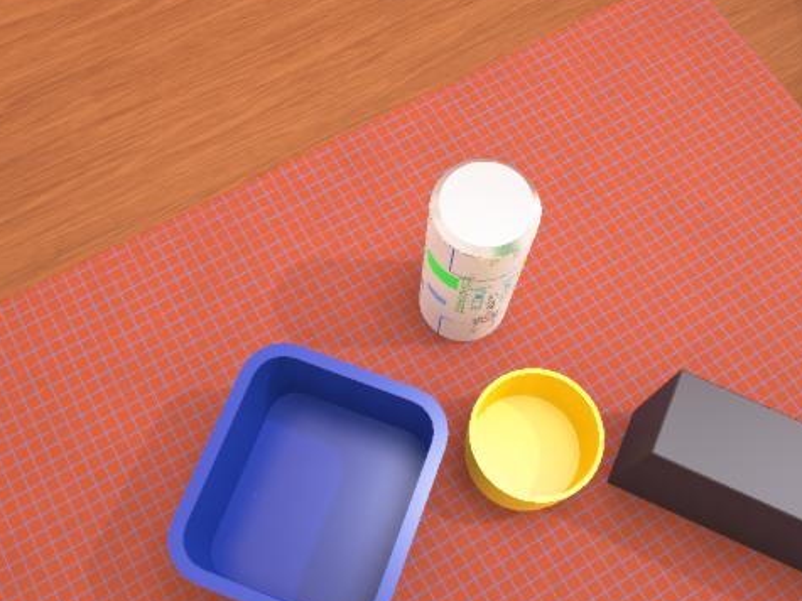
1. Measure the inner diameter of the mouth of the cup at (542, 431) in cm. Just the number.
7
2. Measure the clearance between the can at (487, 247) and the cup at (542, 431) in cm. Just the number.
4
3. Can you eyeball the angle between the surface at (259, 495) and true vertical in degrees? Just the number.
90
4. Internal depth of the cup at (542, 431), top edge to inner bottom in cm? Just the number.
4
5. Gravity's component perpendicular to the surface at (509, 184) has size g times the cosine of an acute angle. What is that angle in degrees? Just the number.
0
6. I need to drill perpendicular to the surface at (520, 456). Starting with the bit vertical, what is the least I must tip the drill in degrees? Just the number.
0
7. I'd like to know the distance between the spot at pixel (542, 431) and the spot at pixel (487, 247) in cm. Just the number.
15
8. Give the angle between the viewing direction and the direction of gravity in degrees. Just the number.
21
